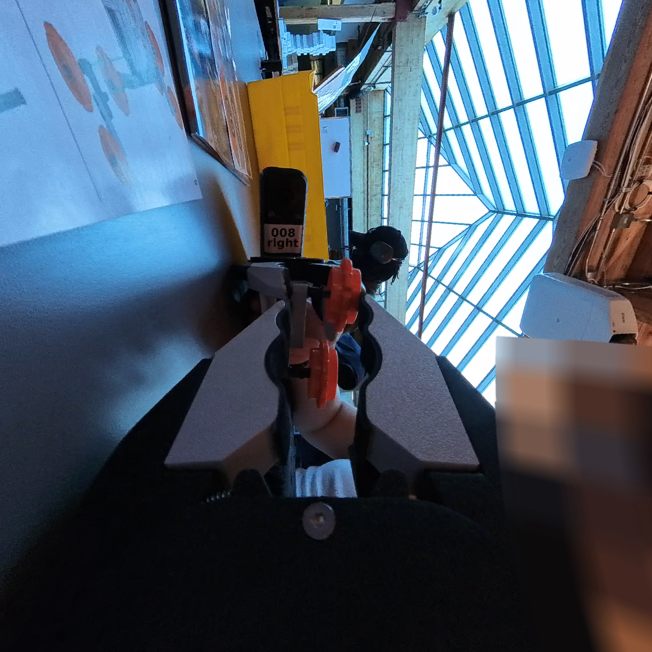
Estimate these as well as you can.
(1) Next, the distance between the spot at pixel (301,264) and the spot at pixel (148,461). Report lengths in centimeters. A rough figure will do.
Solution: 21 cm
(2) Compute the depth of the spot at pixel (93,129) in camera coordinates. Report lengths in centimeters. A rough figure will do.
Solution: 8 cm
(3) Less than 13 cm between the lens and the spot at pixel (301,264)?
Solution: Nope
